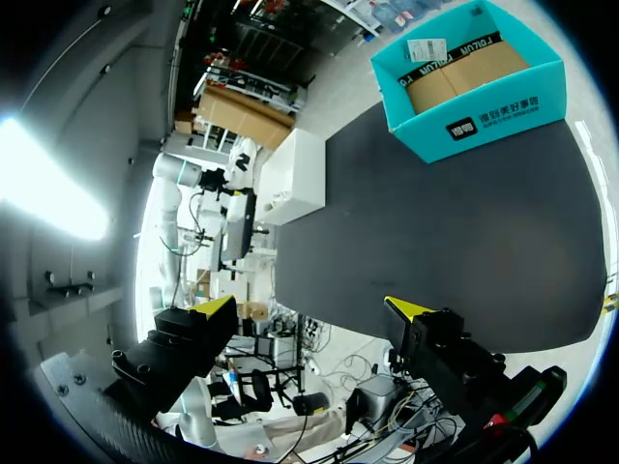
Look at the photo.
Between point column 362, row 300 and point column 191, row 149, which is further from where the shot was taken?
point column 191, row 149
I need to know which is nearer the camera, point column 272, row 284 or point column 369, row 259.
point column 369, row 259
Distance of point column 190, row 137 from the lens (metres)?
4.34 m
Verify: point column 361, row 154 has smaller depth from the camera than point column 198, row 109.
yes
